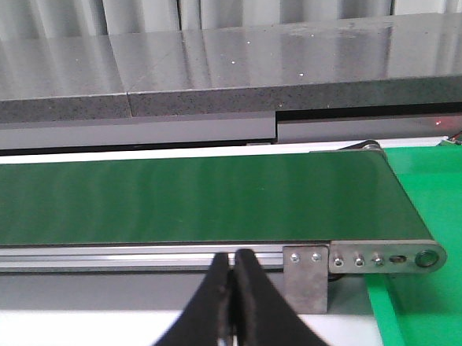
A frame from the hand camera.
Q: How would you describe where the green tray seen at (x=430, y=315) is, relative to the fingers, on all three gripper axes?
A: right by 5.9 inches, then down by 5.4 inches, then forward by 5.8 inches
